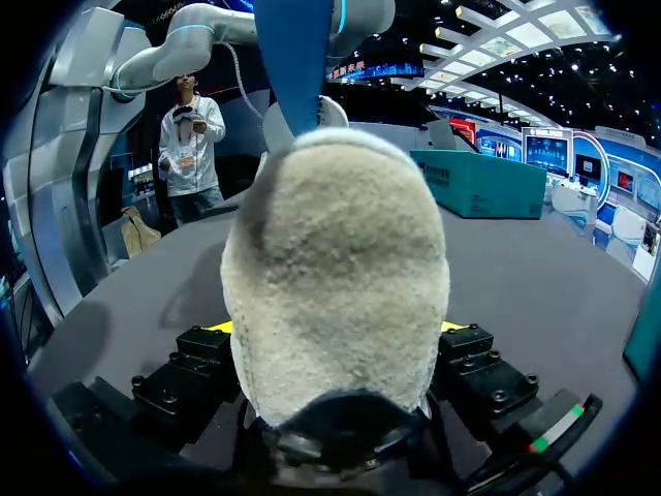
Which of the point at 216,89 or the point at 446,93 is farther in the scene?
the point at 446,93

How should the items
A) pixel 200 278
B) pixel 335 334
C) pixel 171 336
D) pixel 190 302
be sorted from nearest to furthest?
pixel 335 334, pixel 171 336, pixel 190 302, pixel 200 278

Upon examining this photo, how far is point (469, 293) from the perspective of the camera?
0.582 feet

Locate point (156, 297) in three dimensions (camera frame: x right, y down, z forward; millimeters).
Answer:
(-194, 64, 173)

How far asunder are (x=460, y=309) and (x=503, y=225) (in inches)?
12.71

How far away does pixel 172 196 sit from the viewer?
1264 millimetres

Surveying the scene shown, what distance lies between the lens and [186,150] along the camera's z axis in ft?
3.950

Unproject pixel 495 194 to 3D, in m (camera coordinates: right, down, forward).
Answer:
(0.350, -0.095, 0.380)

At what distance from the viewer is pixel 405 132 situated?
242.1cm

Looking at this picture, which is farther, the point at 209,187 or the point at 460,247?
the point at 209,187

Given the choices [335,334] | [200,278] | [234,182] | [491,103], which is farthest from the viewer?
[491,103]

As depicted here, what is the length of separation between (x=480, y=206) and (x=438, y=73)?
5.974m

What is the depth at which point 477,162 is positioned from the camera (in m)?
0.356

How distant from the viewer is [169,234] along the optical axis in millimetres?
358

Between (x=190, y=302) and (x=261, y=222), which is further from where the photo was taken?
(x=190, y=302)

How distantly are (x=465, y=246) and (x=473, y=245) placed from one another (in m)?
0.017

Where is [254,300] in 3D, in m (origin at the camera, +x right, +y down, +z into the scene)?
(-0.023, 0.017, 0.057)

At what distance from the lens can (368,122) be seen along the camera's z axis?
7.913 ft

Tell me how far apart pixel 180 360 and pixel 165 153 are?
1.759 meters

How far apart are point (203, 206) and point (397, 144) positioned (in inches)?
87.14

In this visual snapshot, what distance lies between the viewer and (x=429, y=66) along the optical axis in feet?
12.385

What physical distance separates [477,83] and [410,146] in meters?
4.416

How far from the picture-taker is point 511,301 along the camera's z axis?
155mm
